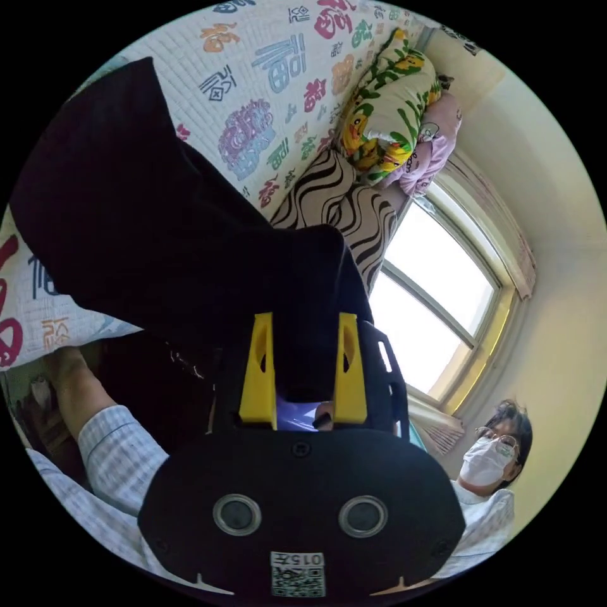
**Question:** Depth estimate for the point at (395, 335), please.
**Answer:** About 151 centimeters.

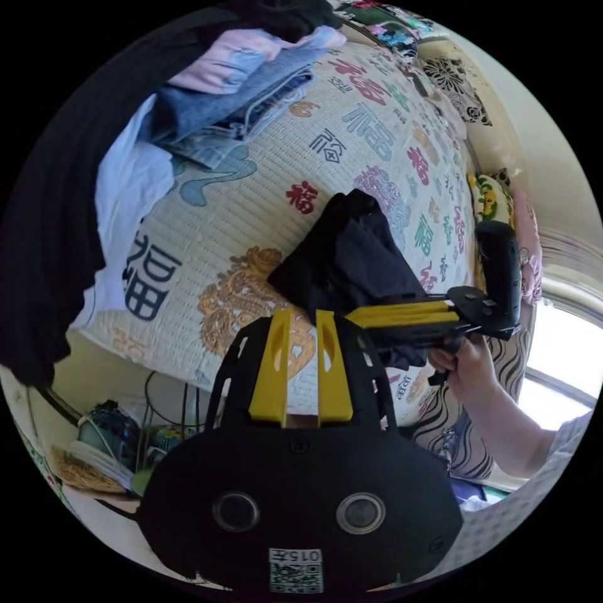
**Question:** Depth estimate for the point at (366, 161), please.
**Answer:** About 28 centimeters.

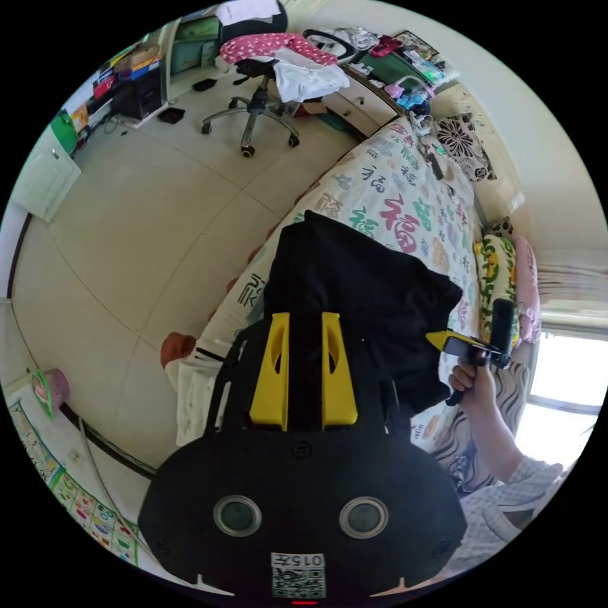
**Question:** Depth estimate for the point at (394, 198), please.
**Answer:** About 60 centimeters.

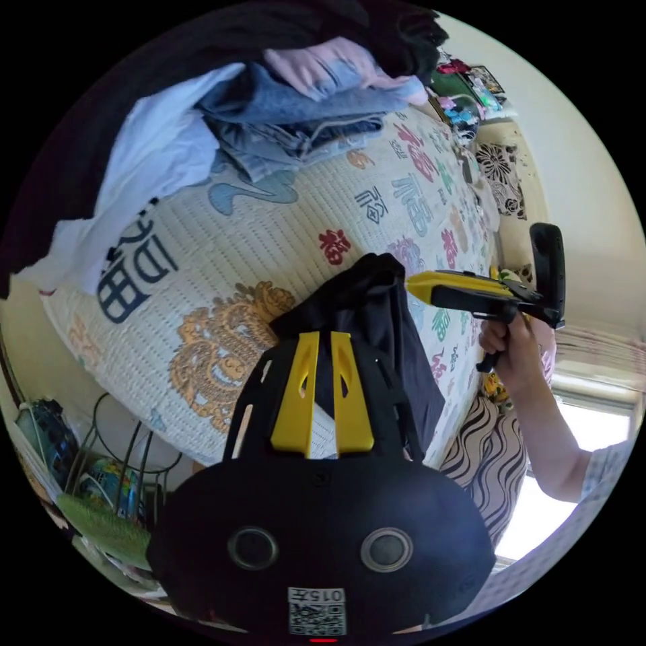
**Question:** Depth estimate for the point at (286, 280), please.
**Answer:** About 22 centimeters.

